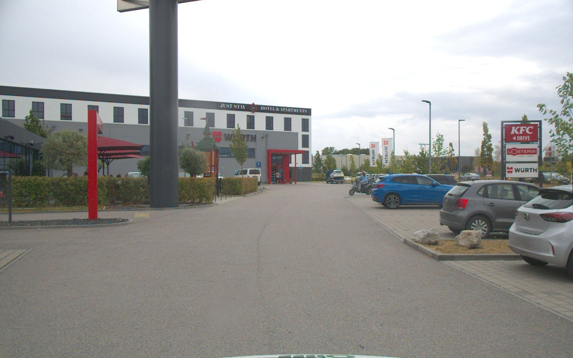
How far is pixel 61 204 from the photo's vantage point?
19.7 metres

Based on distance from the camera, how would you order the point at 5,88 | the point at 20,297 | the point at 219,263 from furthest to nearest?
the point at 5,88 → the point at 219,263 → the point at 20,297

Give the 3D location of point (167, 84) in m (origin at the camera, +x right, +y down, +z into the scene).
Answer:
(-5.32, -3.73, 20.68)

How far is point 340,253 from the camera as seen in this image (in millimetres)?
9724

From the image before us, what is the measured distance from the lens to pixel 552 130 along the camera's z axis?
20829mm

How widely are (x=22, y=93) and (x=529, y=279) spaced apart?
84545 millimetres

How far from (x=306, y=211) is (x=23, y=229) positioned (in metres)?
10.3

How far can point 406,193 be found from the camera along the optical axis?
2173cm

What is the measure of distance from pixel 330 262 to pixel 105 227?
7.82 metres

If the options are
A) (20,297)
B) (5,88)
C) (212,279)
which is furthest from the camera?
(5,88)

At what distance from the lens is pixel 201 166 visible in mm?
29527

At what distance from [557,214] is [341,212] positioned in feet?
40.6

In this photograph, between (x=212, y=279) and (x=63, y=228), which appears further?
(x=63, y=228)

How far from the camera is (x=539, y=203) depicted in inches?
314

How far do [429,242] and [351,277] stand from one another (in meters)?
3.88

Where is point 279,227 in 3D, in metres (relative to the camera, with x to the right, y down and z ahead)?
(-0.36, 1.45, 14.34)

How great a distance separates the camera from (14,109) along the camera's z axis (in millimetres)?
76349

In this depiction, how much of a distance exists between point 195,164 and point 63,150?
386 inches

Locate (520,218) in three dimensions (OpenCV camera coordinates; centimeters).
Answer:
(401, 71, 845)

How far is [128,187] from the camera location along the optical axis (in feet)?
72.2

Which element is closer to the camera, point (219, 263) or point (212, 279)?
point (212, 279)

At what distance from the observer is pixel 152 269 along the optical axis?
7.91 m

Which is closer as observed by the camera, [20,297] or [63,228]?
[20,297]
